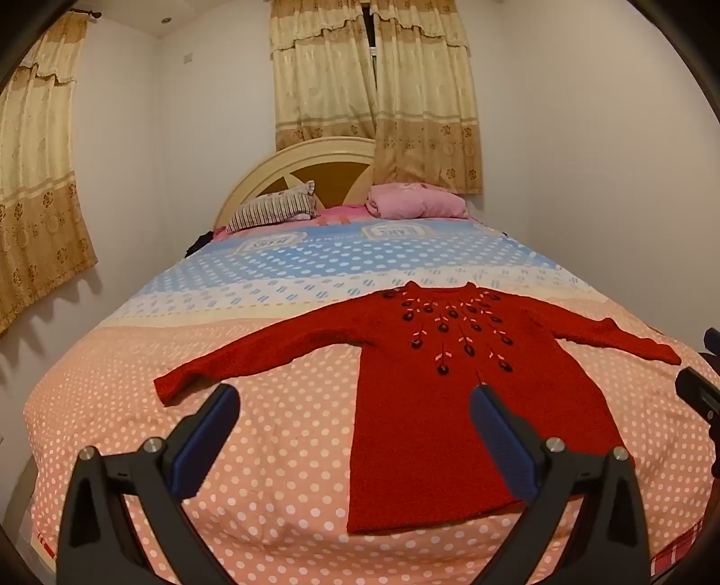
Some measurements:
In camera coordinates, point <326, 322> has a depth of 0.5 m.
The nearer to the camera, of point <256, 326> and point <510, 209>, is point <256, 326>.
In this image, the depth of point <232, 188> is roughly 1.8 m.
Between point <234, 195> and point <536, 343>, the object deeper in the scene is point <234, 195>.
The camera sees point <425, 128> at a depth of 1.6 m.
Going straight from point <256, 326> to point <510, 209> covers 2.2 m.
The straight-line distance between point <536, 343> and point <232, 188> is 2.1 m.
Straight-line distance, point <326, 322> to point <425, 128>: 1.8 m.
